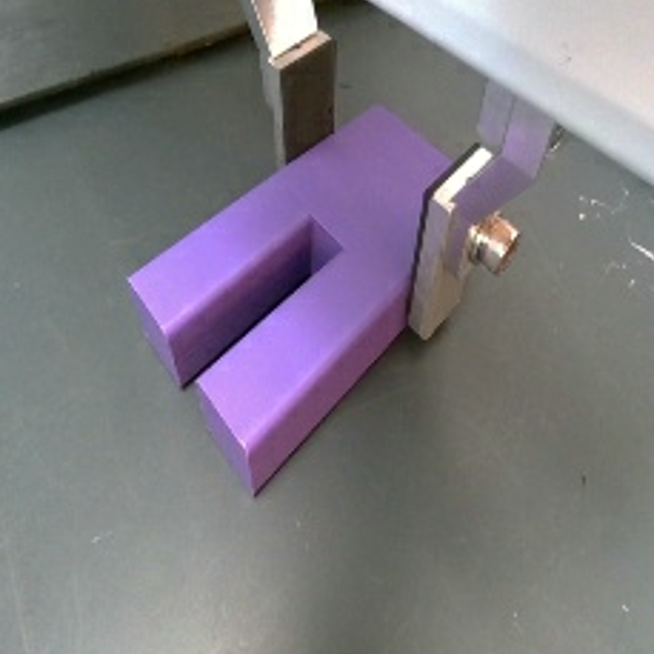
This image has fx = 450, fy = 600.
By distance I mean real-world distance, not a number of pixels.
How distant is the point at <249, 195> from the point at <221, 489>? Spell it out.
seven centimetres
What's the camera depth reading for the point at <221, 489>? Spell it out.
eleven centimetres
is the point at <258, 421> more distant from the lens than the point at <395, 358>
nope
From the viewpoint of this shot, is the point at <581, 432> under 30 centimetres away?
yep
In this photo, does the point at <249, 195> lie less than 20 centimetres from the point the shot was taken from?
yep
Could you tell me how far apart the point at <581, 432> and the point at <78, 32> really are? Spell it out.
twenty-two centimetres
